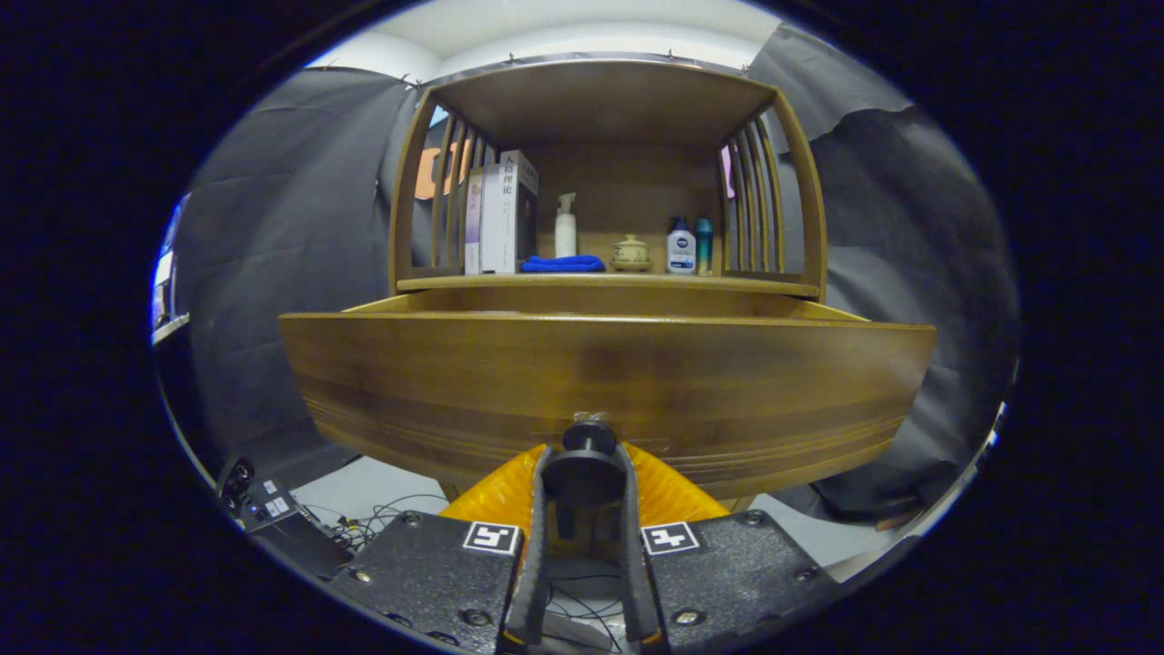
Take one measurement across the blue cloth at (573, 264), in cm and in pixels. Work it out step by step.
Real size: about 14.2 cm
Edges: (523, 264), (603, 264)
Size in pixels = 603 - 523 = 80 px
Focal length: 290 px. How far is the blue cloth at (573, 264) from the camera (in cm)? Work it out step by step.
Distance from the camera = focal length * real size / size in pixels = 290 * 14.2 / 80 = 51.5 cm
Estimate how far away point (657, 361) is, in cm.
13.2
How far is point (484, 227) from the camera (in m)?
0.48
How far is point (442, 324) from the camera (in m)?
0.14
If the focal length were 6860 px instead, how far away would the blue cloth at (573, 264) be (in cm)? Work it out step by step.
Distance from the camera = focal length * real size / size in pixels = 6860 * 14.2 / 80 = 1217.7 cm
